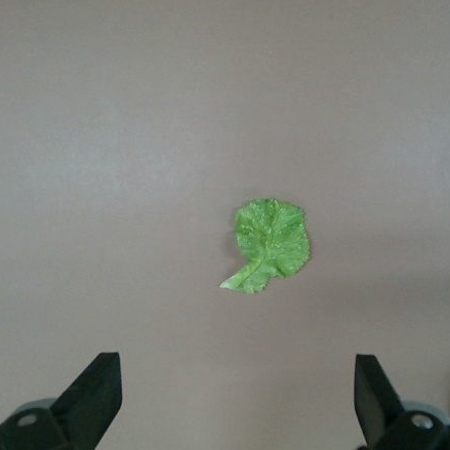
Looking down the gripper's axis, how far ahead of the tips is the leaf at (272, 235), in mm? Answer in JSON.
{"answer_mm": 449}
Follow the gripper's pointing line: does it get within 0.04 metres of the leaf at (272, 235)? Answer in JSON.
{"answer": true}
